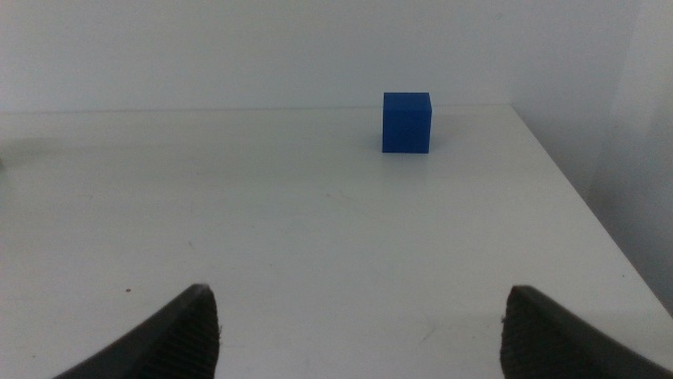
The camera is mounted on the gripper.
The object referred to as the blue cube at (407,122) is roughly 68 mm long.
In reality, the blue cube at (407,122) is 49 mm wide.
